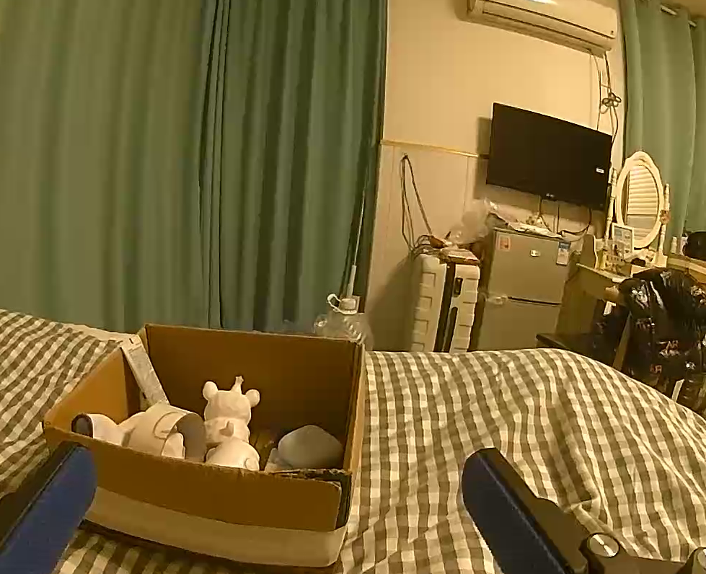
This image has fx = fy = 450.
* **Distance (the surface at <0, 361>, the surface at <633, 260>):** 2.58 m
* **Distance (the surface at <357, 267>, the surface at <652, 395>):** 1.91 m
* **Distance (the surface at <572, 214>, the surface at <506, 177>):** 0.46 m
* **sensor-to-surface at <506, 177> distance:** 2.19 m
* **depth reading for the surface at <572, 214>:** 2.26 m
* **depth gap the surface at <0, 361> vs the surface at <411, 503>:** 0.08 m
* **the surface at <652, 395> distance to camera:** 0.42 m
